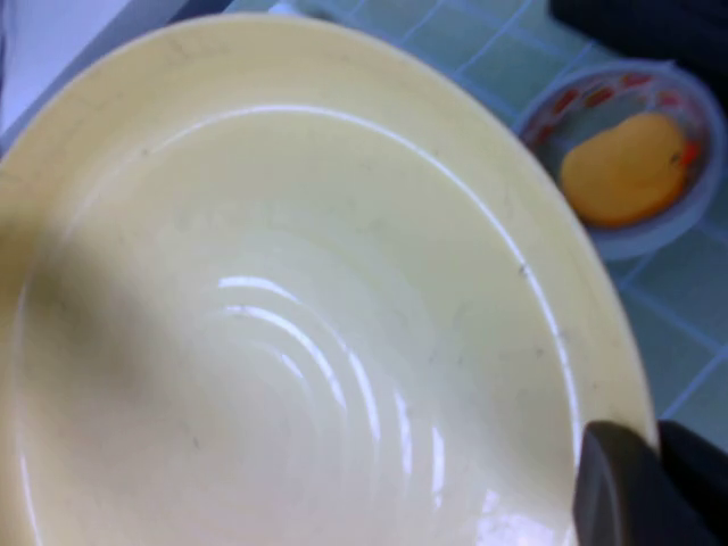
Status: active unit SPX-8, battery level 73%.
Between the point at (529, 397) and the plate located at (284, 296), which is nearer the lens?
The point at (529, 397).
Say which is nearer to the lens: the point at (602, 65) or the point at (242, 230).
The point at (242, 230).
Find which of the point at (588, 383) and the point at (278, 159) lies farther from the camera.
The point at (278, 159).
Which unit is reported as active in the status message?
The active unit is SPX-8.
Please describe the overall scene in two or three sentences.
A glossy, cream-coloured plate fills much of the view, with curved reflections of light on its surface. Behind it, a small bowl with red markings inside its rim holds a yellow-orange object and rests on a blue-green tiled surface. Dark objects are partly visible at the upper right and lower right edges.
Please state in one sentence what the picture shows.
The picture shows a large, shiny, cream-coloured plate in front of a small bowl containing a yellow-orange object on a tiled surface.
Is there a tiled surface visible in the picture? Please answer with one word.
Yes
